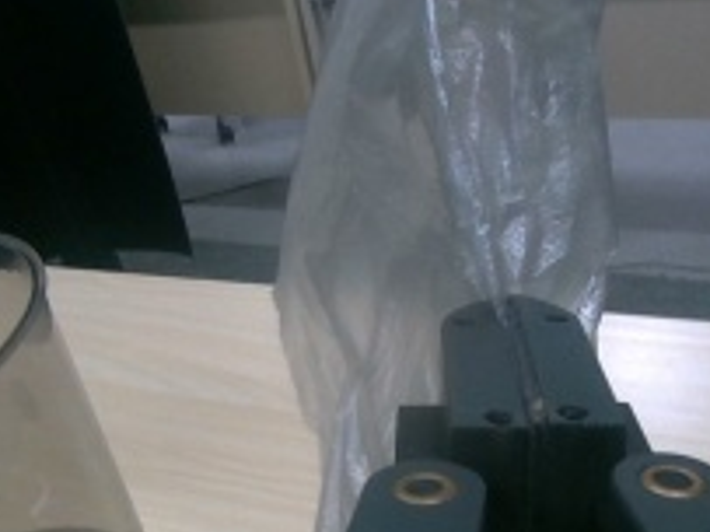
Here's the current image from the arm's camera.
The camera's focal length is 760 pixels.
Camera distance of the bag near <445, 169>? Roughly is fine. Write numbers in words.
Five inches.
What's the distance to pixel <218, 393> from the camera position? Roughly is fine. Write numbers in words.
Eighteen inches.
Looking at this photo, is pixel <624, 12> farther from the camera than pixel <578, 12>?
Yes.
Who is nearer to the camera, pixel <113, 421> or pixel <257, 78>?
Pixel <113, 421>.
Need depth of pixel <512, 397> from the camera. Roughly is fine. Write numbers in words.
Three inches.
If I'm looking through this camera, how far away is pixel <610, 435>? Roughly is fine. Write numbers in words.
Three inches.
